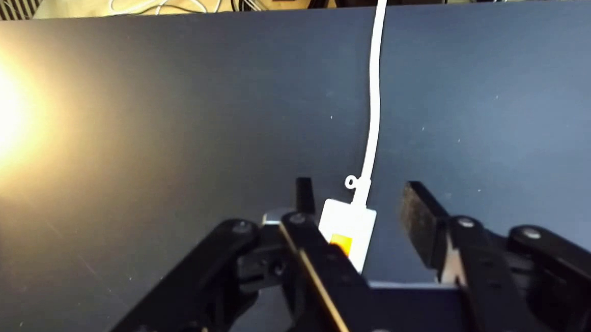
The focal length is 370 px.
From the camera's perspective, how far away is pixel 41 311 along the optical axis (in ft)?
1.664

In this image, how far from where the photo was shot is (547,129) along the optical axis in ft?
1.184

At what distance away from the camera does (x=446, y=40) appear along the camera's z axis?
1.295 ft

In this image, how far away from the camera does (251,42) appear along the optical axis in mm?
458

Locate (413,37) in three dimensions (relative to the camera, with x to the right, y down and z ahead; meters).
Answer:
(0.128, -0.140, 0.405)

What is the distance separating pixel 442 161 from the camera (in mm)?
384

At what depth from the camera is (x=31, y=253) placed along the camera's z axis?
20.56 inches

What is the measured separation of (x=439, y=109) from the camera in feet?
1.278

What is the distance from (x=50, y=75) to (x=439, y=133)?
0.544 meters

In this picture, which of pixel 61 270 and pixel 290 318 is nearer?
pixel 290 318

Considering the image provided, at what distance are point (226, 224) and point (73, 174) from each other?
48.9 centimetres

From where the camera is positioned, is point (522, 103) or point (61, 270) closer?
point (522, 103)

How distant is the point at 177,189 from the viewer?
466 mm

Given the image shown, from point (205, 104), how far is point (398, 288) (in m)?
0.410

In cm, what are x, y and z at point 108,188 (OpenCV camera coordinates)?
(-25.0, 3.0, 49.7)

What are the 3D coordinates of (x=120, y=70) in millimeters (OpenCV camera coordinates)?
(-240, -131, 511)

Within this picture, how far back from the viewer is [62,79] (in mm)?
539

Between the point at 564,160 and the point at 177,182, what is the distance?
0.417 meters

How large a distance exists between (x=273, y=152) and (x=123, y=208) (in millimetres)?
217

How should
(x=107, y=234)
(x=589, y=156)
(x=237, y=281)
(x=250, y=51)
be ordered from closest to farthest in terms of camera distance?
1. (x=237, y=281)
2. (x=589, y=156)
3. (x=250, y=51)
4. (x=107, y=234)

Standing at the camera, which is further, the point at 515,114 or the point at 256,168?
the point at 256,168

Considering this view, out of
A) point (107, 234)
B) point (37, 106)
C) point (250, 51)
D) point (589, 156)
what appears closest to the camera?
point (589, 156)

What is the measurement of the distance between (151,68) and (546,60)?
1.503 feet
